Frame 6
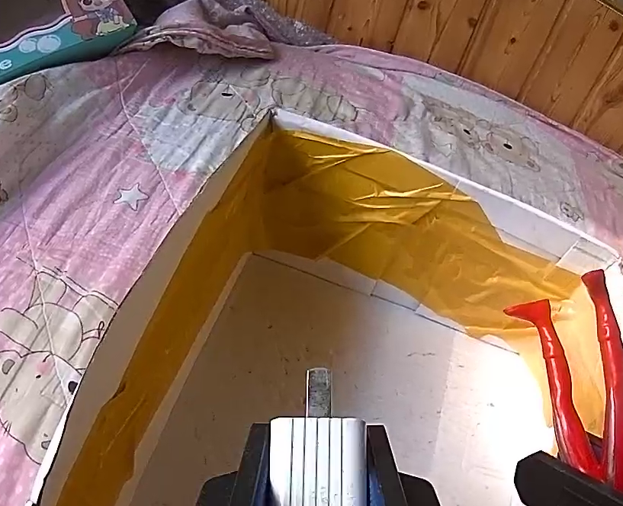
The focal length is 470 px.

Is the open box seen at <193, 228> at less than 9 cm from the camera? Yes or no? No
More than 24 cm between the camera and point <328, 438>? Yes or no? No
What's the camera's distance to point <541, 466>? 11.9 cm, roughly.
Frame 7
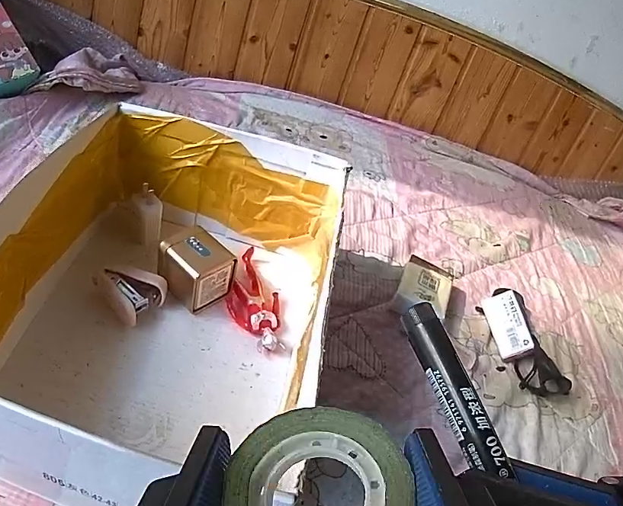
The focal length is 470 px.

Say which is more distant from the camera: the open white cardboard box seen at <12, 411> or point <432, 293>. Point <432, 293> is further away.
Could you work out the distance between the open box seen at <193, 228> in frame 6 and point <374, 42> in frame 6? Around 49.2 cm, point to point.
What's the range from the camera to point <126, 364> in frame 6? About 17.3 cm.
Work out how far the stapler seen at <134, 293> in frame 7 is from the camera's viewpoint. 36.5 cm from the camera.
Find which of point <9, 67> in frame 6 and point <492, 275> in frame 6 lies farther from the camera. Point <9, 67> in frame 6 is farther.
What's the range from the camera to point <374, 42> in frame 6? I'd estimate 59.0 cm.
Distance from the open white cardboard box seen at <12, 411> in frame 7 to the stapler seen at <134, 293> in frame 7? It's about 20.6 cm.
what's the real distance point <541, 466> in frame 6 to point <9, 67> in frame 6 Around 48.9 cm.
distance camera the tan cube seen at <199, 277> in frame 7 It's 36.7 cm away.
